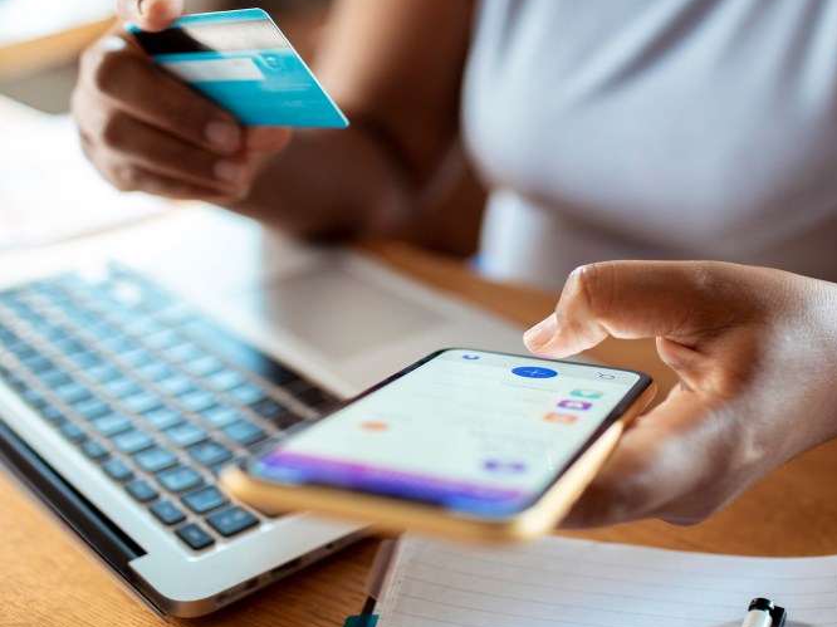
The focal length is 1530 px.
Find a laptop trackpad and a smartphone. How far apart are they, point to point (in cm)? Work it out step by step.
Laptop trackpad: at (337, 310), depth ≈ 70.7 cm
Smartphone: at (451, 446), depth ≈ 42.4 cm
Gap across the image ≈ 7.0 cm
Depth gap = 70.7 - 42.4 = 28.3 cm
Distance = √(gap across the image² + depth gap²) = √(7.0² + 28.3²) = 29.2 cm
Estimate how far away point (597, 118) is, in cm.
76.2
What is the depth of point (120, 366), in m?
0.635
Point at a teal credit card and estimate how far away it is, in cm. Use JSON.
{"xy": [243, 68], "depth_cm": 56.9}
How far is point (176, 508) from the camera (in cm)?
53.4
